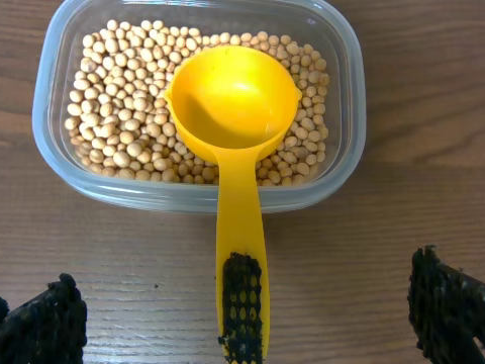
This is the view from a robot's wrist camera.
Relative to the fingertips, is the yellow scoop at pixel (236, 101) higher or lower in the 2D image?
Higher.
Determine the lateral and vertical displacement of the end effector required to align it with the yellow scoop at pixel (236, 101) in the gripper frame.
Right 0.1cm, then up 3.4cm.
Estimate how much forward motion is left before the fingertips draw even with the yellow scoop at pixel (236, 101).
~11.8cm.
